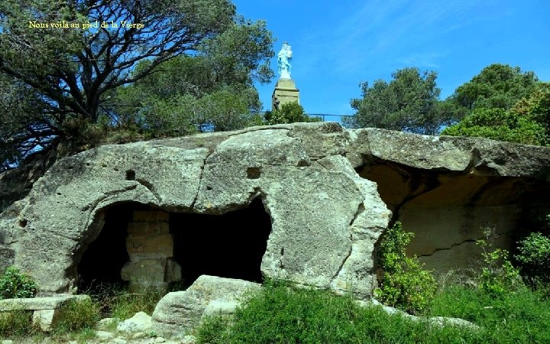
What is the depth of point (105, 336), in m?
5.160
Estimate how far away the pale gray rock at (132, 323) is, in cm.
543.8
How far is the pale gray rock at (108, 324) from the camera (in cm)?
554.5
